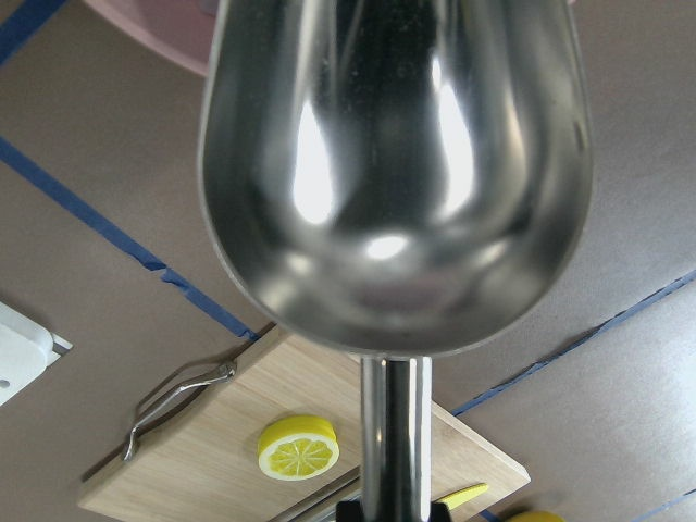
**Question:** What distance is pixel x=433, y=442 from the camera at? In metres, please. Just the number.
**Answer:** 0.420

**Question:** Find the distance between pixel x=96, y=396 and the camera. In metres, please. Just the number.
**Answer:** 0.340

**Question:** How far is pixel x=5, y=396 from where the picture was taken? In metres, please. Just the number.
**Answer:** 0.308

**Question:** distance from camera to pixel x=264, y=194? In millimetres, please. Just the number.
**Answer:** 120

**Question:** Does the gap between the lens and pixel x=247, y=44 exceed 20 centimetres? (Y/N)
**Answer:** N.

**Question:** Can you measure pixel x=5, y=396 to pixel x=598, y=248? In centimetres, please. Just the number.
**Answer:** 39.9

